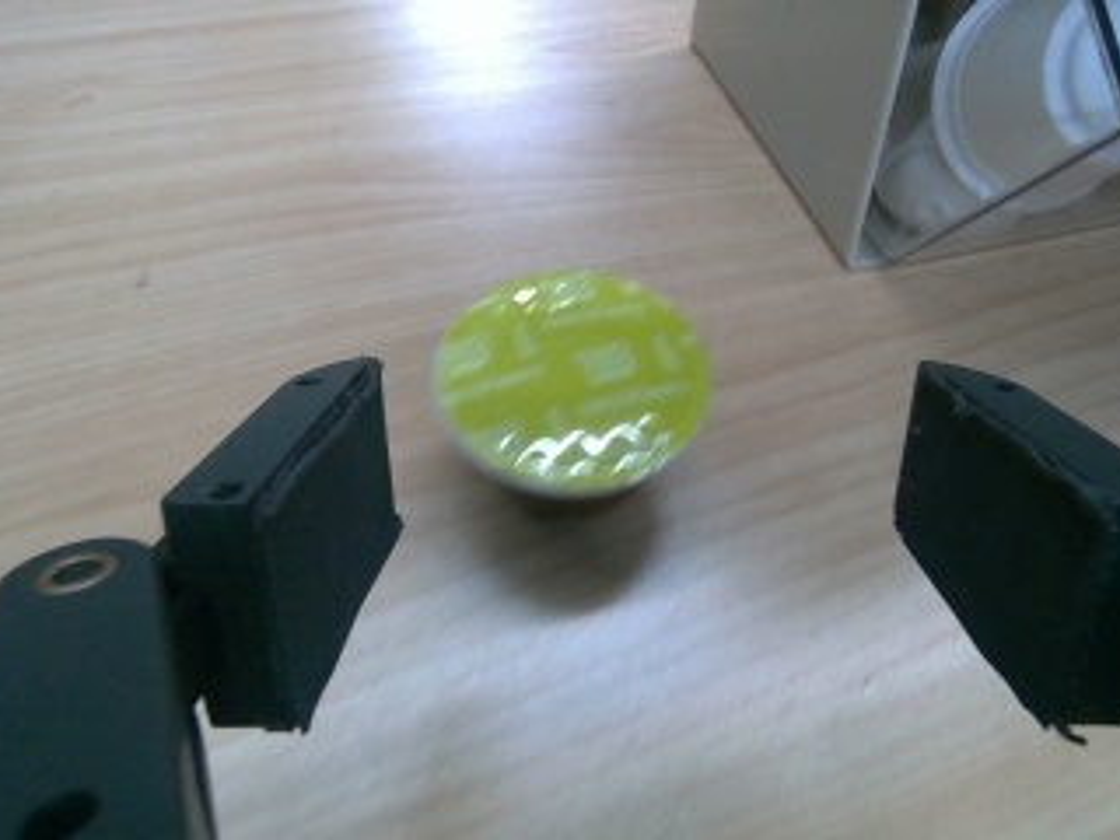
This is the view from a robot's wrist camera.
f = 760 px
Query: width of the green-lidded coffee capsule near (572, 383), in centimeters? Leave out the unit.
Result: 5.2
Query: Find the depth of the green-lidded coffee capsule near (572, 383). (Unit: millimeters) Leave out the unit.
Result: 146
